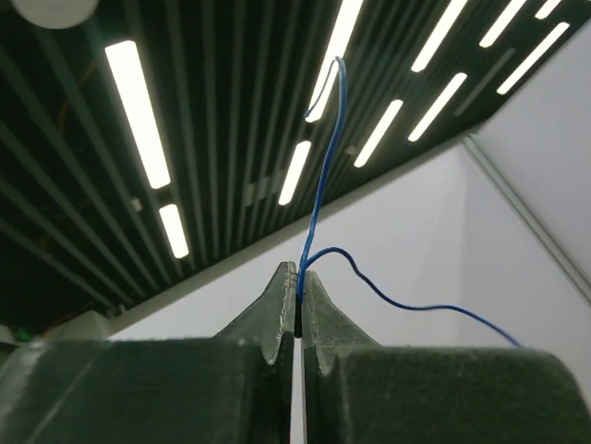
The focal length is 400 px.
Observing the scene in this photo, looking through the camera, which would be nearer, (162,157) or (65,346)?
(65,346)

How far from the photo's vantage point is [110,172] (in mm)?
2111

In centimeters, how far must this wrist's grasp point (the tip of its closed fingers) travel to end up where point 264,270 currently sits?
65.5

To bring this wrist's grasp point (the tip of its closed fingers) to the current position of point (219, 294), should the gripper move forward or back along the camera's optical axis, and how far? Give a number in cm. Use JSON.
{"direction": "forward", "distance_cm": 61.5}

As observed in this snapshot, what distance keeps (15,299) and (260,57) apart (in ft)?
7.366

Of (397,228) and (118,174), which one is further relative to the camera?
(118,174)

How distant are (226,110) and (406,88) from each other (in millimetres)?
1594

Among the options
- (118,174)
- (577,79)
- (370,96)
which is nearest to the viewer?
(577,79)

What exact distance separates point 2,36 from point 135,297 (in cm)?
283.4

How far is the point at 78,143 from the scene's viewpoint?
185.2 centimetres

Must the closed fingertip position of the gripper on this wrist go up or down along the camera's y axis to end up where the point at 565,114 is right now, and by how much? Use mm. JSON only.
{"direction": "up", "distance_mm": 239}

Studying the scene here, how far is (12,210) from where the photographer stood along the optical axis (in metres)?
1.975

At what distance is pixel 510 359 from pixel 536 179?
1.038m

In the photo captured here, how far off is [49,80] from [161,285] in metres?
2.647

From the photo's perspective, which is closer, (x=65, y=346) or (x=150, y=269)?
(x=65, y=346)

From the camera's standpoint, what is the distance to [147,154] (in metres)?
2.133

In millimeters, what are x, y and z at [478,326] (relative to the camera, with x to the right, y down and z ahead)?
(392, 222, 840)

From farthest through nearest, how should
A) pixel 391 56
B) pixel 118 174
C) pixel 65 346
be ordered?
pixel 391 56 → pixel 118 174 → pixel 65 346

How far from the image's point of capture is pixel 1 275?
235.1 centimetres

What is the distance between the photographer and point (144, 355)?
34 millimetres

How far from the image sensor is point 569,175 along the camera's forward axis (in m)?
0.844

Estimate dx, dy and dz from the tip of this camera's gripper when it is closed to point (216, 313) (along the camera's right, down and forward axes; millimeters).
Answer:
(-150, 151, 601)

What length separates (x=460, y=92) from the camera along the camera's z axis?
3.595 metres

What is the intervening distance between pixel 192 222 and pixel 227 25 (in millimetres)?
1713

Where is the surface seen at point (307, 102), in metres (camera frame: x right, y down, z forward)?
(0.074, -0.760, 2.545)

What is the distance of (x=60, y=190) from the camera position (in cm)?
203.6

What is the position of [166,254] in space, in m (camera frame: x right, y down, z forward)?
(-1.081, 0.276, 3.360)
